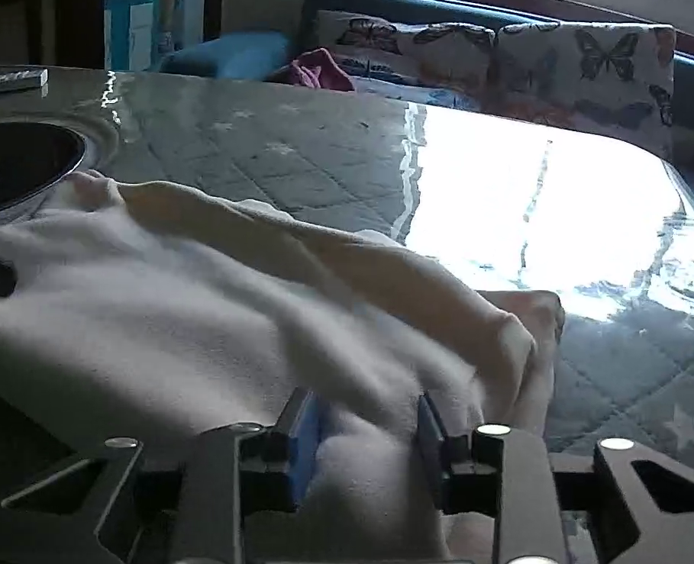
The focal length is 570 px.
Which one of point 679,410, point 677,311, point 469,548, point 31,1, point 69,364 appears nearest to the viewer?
point 469,548

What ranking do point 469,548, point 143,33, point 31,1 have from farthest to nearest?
point 143,33
point 31,1
point 469,548

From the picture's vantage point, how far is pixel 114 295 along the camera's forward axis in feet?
0.71

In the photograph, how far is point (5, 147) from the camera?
0.42 meters

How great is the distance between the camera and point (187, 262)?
0.25 m

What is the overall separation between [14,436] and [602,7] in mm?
2681

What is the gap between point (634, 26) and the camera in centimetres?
155.2

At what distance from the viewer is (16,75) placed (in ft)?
1.92

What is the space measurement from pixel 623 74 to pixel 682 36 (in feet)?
2.04

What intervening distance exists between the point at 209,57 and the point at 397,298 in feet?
4.33

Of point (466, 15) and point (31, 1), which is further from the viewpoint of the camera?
point (31, 1)

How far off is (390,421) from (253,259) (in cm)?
13.3

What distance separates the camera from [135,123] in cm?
48.2

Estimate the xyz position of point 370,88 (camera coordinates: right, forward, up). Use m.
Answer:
(0.066, 1.591, 0.562)

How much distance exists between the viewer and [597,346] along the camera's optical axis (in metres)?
0.25

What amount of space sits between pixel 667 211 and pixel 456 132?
212 millimetres

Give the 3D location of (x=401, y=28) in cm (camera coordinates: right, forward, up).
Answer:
(17.3, 170.7, 82.0)

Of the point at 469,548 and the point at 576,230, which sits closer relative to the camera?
the point at 469,548

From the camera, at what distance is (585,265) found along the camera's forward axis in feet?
1.05

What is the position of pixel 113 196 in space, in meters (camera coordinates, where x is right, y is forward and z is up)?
(-0.129, 0.293, 0.047)

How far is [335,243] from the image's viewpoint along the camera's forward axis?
257mm

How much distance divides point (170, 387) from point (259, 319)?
6.2 centimetres

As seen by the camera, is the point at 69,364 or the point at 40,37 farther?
the point at 40,37
